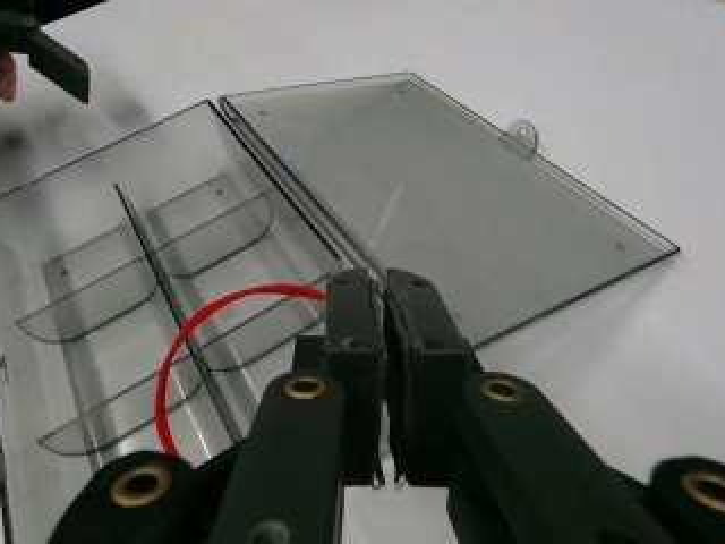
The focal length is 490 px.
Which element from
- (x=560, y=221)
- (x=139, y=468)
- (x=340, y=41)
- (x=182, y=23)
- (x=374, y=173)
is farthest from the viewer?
(x=182, y=23)

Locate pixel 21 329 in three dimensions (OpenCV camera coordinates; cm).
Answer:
(-14.2, 2.4, 19.4)

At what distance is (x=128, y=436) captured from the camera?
183 millimetres

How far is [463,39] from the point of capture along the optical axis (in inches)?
13.04

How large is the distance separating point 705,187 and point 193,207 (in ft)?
0.807

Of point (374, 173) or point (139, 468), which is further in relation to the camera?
point (374, 173)

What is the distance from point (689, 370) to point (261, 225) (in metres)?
0.181

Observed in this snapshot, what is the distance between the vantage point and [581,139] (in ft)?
0.851

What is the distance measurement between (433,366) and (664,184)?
0.698 ft

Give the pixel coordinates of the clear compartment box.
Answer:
(118, 307)

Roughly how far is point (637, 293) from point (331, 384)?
17.4 cm

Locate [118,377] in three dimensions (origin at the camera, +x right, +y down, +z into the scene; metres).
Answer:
(-0.103, 0.045, 0.201)

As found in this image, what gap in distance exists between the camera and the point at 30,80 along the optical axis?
1.237ft

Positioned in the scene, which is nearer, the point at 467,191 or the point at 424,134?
the point at 467,191

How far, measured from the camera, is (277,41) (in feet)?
1.189

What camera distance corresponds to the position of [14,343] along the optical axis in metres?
0.181

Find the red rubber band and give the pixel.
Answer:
[186,350]

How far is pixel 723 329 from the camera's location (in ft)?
0.619

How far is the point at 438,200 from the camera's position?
0.801ft
